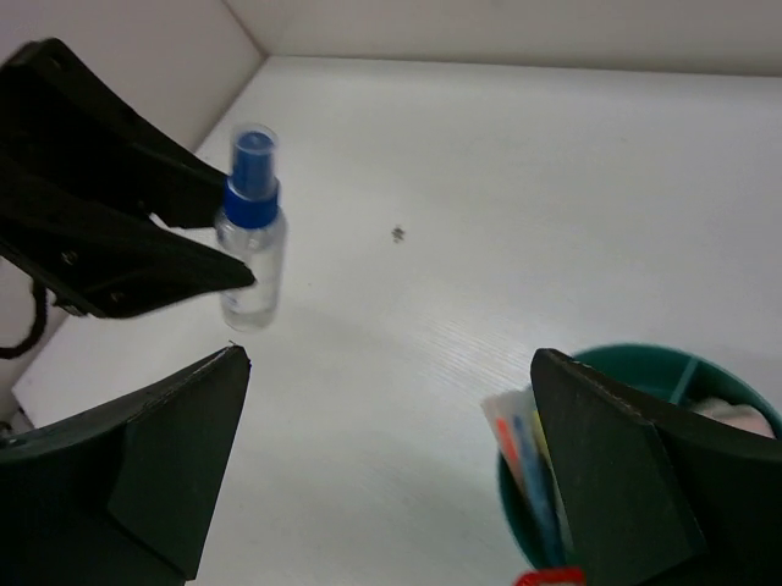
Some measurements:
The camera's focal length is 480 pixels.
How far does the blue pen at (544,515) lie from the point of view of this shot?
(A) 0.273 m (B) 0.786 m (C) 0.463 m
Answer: A
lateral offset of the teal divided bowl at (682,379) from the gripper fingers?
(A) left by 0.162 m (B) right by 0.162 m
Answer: B
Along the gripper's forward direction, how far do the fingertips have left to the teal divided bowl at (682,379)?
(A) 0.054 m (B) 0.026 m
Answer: A
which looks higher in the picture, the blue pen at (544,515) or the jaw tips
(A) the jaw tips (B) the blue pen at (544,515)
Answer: A
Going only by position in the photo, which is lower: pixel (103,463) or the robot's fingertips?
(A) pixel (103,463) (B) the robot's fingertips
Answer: A
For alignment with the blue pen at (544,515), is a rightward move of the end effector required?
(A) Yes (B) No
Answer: A
